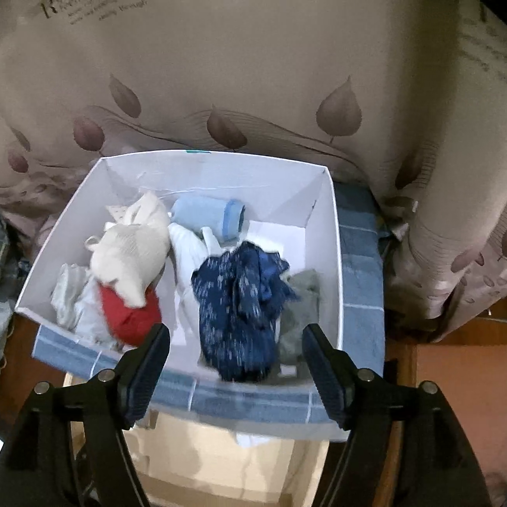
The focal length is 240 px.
> To get to the navy patterned underwear at <240, 307> in this view, which way must the white box at <334, 249> slide, left or right?
Left
> Does the navy patterned underwear at <240, 307> have a width above 3.2 cm?
Yes
